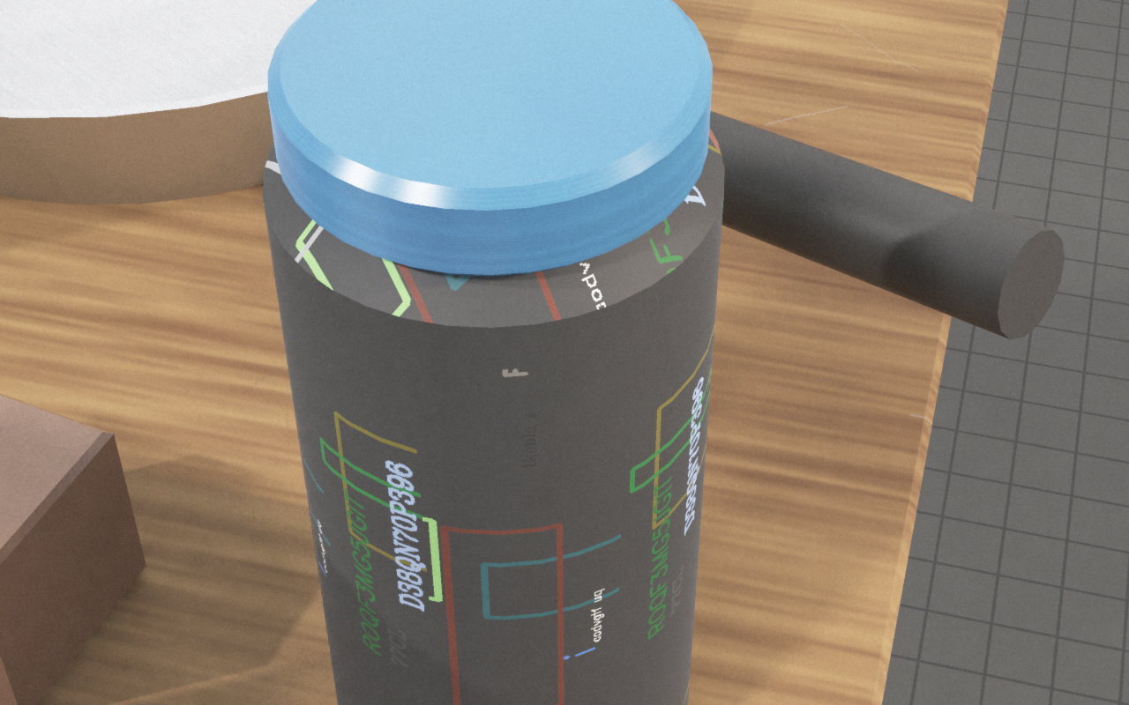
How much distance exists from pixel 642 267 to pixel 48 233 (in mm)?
252

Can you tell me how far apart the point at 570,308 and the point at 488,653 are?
7.4 cm

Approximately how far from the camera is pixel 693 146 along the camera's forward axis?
256 millimetres

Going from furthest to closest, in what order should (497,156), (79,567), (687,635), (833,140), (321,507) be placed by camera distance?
(833,140) > (79,567) > (687,635) > (321,507) > (497,156)

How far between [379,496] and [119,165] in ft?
0.653

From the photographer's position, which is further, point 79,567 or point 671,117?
point 79,567

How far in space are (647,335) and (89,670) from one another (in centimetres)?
16.4

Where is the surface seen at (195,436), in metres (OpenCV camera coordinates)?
(-0.082, 0.019, 0.417)

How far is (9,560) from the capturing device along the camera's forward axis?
1.116 ft

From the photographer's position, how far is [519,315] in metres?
0.251

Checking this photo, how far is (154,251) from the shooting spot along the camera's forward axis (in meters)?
0.462

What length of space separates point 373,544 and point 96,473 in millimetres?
91

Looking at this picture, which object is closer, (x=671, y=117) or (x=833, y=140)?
(x=671, y=117)

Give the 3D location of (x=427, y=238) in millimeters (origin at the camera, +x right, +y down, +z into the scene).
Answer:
(-18, -15, 245)

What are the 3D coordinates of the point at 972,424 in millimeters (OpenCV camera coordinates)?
(302, 53, 1397)

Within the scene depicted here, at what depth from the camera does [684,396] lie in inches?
11.09

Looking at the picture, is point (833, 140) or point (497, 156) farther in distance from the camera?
point (833, 140)

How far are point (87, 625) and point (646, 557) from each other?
0.133 metres

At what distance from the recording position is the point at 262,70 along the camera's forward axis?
510 millimetres

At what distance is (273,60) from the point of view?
264 millimetres

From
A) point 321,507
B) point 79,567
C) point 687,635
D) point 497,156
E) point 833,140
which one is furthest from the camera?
point 833,140

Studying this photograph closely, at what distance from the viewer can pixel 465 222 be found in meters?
0.242

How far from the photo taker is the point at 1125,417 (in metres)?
1.402
